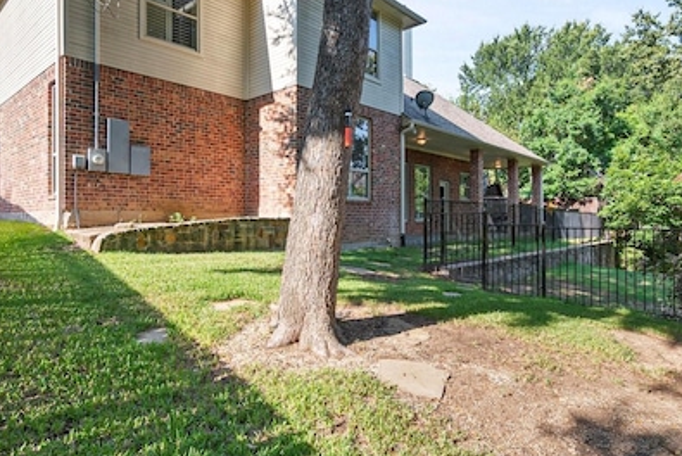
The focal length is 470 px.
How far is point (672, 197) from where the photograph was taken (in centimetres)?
1037

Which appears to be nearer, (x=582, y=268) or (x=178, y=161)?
(x=178, y=161)

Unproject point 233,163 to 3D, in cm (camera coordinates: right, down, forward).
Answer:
(-235, -143, 1042)

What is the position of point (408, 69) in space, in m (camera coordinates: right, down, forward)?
(2.56, -5.99, 17.83)

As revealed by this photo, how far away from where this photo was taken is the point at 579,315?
5.43 m

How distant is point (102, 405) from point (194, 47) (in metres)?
8.78

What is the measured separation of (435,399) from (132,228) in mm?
6174

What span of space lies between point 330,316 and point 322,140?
1.32 m

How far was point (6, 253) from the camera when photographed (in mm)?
6334

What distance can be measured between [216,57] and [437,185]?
9.18m

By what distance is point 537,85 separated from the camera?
3512 centimetres

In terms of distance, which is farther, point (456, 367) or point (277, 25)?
point (277, 25)

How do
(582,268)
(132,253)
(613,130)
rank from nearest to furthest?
1. (132,253)
2. (582,268)
3. (613,130)

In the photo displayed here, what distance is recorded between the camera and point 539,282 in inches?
340

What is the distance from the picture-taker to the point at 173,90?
936cm

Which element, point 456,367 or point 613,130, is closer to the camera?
point 456,367

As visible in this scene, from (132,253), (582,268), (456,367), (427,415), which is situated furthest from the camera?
(582,268)

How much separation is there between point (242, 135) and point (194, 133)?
1217 mm

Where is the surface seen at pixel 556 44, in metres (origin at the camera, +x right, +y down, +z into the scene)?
(17.25, -14.71, 37.48)

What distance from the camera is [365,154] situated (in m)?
11.5

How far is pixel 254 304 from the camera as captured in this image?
4.47m

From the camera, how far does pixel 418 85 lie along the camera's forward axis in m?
17.4

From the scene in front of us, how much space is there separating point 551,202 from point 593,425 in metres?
20.7
